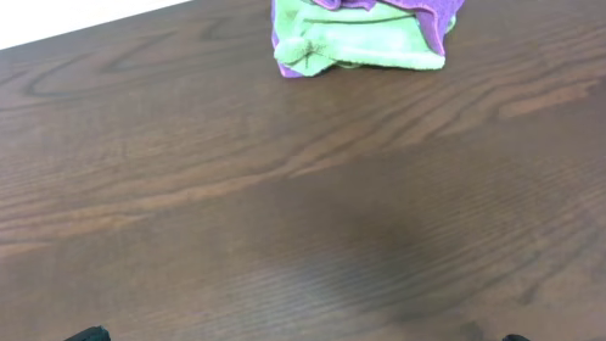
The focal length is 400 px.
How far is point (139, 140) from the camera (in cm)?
43.8
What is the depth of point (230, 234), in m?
0.37
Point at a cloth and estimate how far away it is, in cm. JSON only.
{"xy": [346, 37], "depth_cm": 41.2}
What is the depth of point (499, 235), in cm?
34.2
